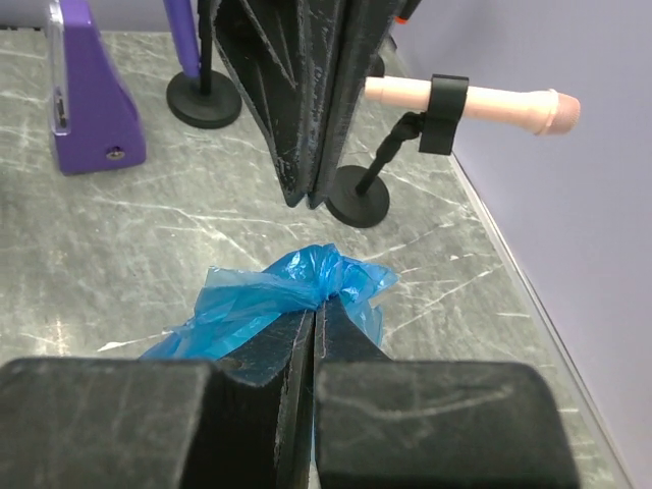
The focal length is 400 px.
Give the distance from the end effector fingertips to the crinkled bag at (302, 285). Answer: 1.3 cm
